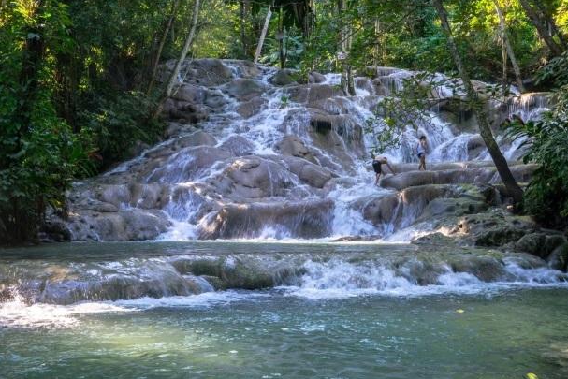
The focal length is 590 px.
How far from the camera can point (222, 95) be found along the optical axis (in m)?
26.5

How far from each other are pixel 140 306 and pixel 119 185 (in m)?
10.5

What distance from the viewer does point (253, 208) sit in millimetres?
14847

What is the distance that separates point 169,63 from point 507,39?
49.8ft

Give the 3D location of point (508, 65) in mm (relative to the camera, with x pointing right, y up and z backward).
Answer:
(11917, 6552, -31326)

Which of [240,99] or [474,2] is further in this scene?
[240,99]

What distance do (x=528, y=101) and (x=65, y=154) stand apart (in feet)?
54.9

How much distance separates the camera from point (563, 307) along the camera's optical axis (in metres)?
6.81

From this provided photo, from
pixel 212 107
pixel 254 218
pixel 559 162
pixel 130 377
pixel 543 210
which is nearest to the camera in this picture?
pixel 130 377

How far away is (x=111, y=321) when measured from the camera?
19.4ft

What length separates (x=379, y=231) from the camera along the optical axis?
14603 millimetres

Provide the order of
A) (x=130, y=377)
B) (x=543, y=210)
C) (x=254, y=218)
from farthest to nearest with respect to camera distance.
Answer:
(x=254, y=218) → (x=543, y=210) → (x=130, y=377)

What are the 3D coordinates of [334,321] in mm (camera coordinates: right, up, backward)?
(516, -1347, -6013)

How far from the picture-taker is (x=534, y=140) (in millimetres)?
11024

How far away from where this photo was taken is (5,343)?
497cm

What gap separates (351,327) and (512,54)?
71.1 ft

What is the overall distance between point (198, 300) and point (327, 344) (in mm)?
2651

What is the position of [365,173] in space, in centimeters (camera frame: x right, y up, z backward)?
(277, 54, -2012)

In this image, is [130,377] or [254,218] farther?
[254,218]

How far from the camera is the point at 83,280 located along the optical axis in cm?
712

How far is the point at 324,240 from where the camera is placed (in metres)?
13.9

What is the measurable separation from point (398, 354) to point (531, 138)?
31.8 feet
